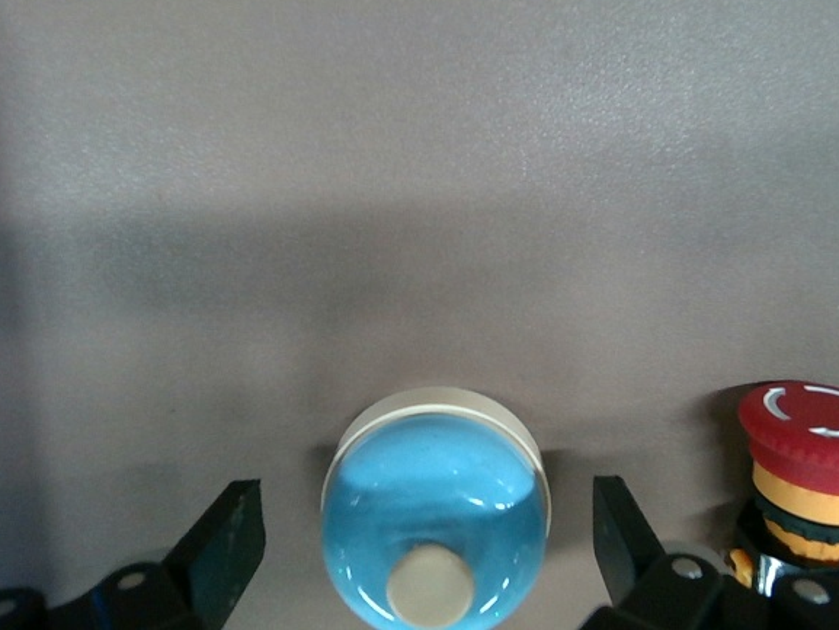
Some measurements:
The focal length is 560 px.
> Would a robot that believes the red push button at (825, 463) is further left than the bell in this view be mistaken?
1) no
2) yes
2
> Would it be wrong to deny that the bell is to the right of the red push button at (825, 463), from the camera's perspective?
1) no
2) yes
1
